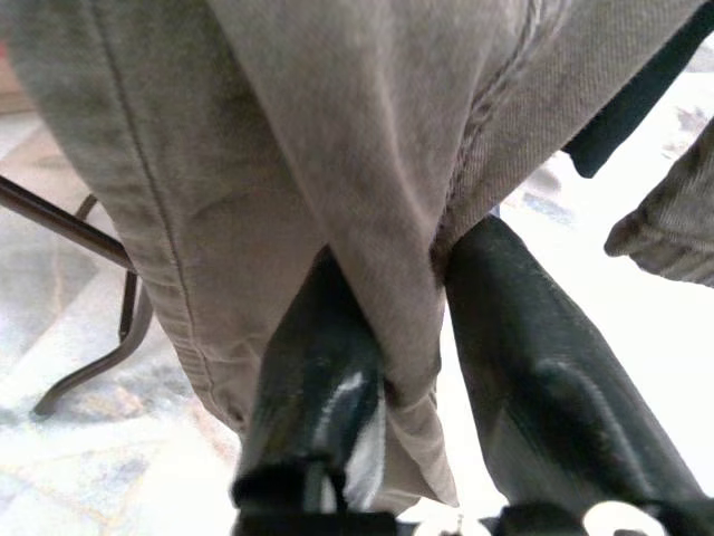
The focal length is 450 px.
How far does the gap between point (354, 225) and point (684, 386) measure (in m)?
0.94

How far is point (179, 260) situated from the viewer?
109 millimetres

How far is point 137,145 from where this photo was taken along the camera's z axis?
0.08 metres

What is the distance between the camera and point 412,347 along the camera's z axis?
0.224 feet

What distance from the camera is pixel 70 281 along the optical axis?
85.9 cm

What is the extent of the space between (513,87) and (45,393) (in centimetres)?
88.3

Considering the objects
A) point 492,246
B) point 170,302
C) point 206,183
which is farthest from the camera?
point 170,302

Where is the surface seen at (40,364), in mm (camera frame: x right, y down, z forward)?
(-530, 187, 762)

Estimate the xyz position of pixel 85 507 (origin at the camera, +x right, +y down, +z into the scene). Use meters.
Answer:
(-0.379, 0.364, 0.636)

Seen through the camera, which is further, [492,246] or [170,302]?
[170,302]

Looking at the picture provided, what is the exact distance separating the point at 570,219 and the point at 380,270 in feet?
3.34

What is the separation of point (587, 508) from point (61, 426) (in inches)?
33.09

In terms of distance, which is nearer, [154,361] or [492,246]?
[492,246]

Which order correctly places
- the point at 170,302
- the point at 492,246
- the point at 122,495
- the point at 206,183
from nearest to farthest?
1. the point at 492,246
2. the point at 206,183
3. the point at 170,302
4. the point at 122,495

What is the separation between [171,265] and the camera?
0.11 metres

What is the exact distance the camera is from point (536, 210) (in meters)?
0.97

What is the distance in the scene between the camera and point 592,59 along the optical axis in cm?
6.4

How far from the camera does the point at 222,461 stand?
0.67 metres

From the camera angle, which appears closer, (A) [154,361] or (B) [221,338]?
(B) [221,338]

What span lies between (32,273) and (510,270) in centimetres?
103.6

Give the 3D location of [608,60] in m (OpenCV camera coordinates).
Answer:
(0.039, -0.029, 0.065)

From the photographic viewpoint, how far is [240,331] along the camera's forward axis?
0.14m
